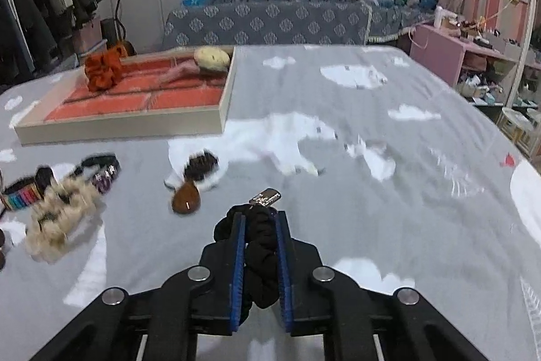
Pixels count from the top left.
To get rid of the orange scrunchie at (103, 68) with a single half-width crop, which side should I cut away, right or left?

left

One statement says the brown pendant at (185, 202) is right of the image centre; another says it is left. Which should be accepted, the first or the second?

the second

A caption banner slides in from one edge of the photo. From which edge, top or bottom, must it come to cover the black scrunchie at (260, 255) before the orange scrunchie at (103, 68)?

bottom

A crop window is centered on the orange scrunchie at (103, 68). To re-center it on the brown pendant, which way should it slide, left or right?

right

Using top-left origin pixel coordinates, which of the brown pendant or the orange scrunchie at (103, 68) has the maximum vertical coordinate?

the brown pendant

